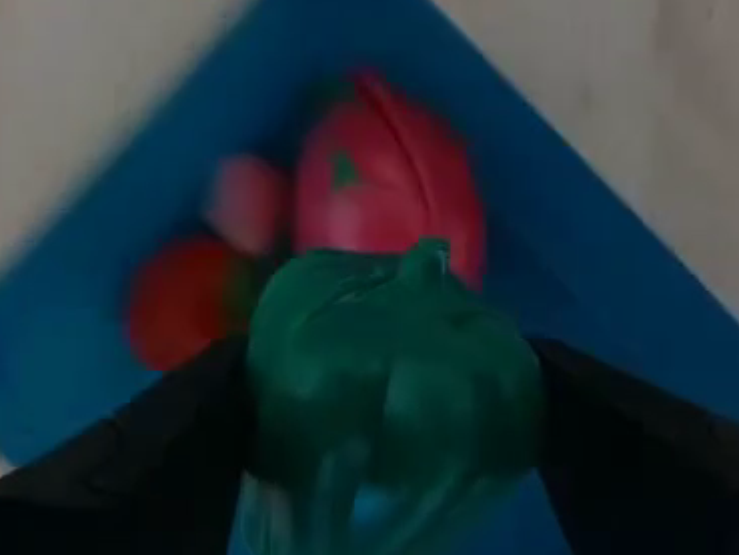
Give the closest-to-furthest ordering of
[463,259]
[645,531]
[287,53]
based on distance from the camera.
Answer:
[645,531] < [463,259] < [287,53]

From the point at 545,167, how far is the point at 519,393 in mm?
118

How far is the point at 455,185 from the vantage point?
0.529 ft

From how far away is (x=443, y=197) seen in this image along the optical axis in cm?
15.8

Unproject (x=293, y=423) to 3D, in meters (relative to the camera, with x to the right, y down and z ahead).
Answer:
(-0.010, 0.020, 0.088)

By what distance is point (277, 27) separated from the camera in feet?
0.61

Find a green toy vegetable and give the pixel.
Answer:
[387,381]

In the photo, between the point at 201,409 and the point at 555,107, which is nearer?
the point at 201,409

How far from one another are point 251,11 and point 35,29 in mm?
65

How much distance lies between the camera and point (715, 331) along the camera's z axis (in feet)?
0.67

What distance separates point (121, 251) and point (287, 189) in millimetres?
56

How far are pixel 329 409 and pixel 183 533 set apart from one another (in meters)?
0.02

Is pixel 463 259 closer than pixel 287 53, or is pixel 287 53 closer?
pixel 463 259

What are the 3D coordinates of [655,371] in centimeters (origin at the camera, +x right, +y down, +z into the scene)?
(8.8, 2.9, 20.6)

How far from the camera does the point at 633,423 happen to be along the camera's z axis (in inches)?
3.01

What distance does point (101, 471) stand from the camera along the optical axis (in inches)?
2.39

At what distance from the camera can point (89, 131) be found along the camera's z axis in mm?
188

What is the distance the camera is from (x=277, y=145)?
0.19m
